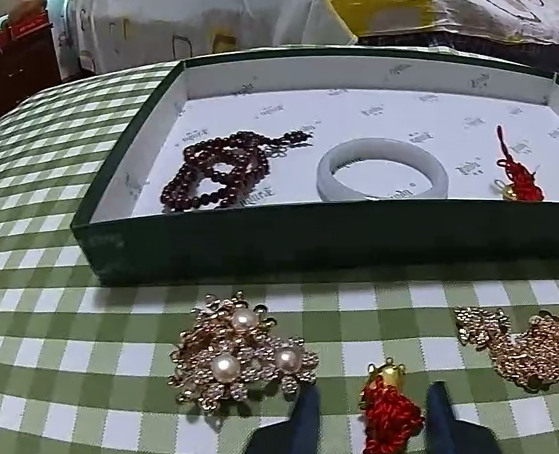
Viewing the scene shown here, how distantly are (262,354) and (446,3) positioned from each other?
67.8 centimetres

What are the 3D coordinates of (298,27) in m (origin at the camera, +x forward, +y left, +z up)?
(0.502, -0.012, 0.270)

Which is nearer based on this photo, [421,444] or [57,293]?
[421,444]

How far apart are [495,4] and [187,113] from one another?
84.7 cm

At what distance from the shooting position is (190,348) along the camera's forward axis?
13.6 centimetres

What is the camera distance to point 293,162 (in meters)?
0.23

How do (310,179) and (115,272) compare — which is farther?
(310,179)

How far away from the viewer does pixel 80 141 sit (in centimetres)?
30.0

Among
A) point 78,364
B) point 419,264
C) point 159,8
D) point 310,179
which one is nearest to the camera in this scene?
point 78,364

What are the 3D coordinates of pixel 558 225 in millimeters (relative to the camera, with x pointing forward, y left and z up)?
(147, -120, 5)

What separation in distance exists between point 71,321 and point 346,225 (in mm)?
126

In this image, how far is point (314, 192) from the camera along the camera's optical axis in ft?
0.69

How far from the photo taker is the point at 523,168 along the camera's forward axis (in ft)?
0.63

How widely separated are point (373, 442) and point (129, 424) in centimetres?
8.4

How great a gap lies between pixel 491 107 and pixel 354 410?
0.28 meters

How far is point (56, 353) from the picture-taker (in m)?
0.15

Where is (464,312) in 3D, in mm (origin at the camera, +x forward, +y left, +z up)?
(143, -72, -33)

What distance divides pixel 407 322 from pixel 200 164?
0.474 feet

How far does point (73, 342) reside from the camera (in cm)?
15.2

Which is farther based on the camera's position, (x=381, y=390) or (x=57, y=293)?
(x=57, y=293)

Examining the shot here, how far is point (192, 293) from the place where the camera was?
0.543ft

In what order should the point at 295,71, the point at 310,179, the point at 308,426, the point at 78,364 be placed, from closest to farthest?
the point at 308,426 → the point at 78,364 → the point at 310,179 → the point at 295,71

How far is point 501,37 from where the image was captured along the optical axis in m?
0.70
